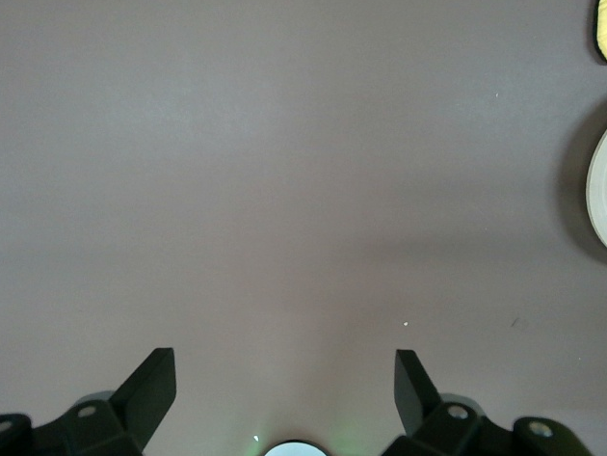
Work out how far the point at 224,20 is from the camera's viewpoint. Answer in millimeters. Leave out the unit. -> 554
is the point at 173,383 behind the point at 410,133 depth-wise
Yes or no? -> No.
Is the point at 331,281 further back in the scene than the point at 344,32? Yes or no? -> Yes.
